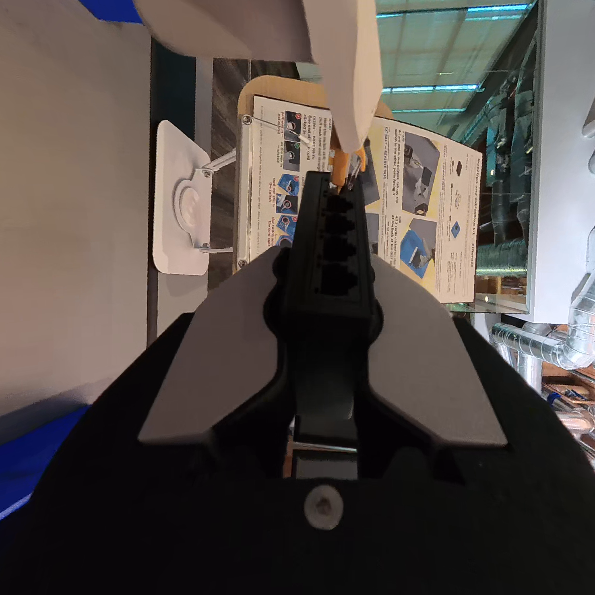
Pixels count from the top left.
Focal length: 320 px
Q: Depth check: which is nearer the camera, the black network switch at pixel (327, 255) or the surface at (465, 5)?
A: black network switch at pixel (327, 255)
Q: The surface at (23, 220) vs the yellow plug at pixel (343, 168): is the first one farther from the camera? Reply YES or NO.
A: YES
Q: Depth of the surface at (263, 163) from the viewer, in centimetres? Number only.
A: 44.3
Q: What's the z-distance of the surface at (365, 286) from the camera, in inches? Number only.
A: 3.4
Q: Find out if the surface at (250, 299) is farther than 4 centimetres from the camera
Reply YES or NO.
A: YES
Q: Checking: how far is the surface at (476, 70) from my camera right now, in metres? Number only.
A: 4.376
